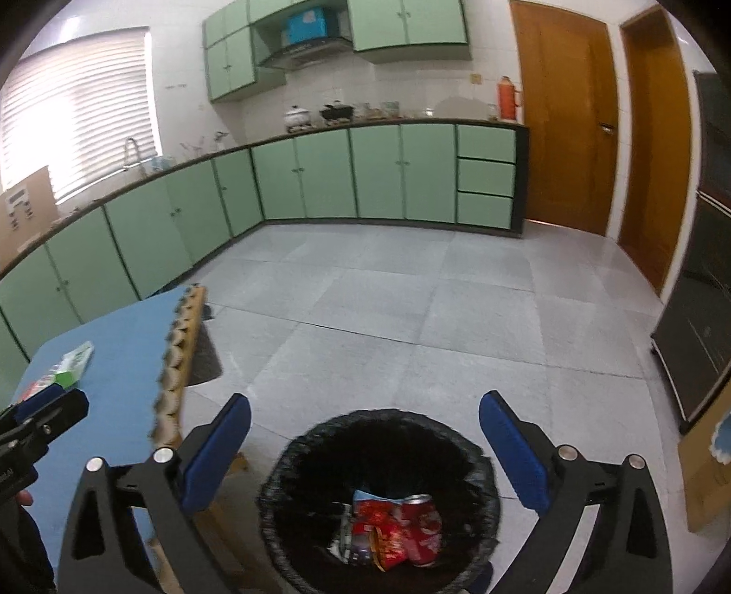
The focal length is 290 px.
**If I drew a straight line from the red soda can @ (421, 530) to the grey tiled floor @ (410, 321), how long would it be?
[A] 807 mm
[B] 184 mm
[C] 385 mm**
A

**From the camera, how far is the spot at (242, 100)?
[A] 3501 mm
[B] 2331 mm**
B

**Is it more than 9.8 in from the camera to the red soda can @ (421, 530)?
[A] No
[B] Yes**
B

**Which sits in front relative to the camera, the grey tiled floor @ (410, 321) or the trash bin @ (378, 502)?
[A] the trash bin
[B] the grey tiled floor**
A

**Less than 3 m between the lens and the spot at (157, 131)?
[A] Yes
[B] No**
A

